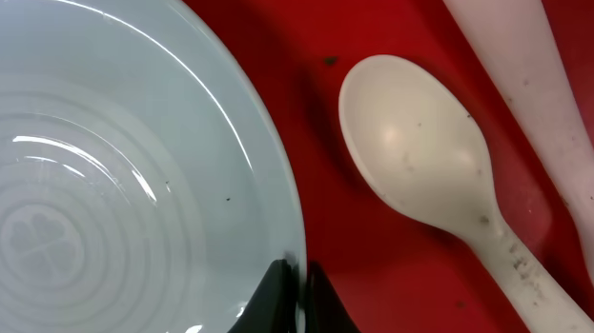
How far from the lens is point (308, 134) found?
0.314ft

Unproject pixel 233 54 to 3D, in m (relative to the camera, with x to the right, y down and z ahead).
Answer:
(-0.019, -0.034, 0.093)

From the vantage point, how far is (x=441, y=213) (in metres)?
0.087

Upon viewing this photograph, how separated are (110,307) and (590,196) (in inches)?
6.14

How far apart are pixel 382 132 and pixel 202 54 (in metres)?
0.056

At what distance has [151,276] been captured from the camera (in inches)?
4.00

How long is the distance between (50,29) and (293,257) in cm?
9.9

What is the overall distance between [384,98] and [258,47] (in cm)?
4.0

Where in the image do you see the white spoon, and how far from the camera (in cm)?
(419, 151), 8.6 cm

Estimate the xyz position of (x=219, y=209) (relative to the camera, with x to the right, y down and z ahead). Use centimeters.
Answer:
(-2.4, 1.4, 9.7)

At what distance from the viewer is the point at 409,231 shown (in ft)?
0.324

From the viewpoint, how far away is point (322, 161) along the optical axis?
97 millimetres

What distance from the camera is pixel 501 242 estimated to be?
88 millimetres

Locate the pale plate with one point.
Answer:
(117, 176)

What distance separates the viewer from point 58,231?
0.330 ft

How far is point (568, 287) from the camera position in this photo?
97mm
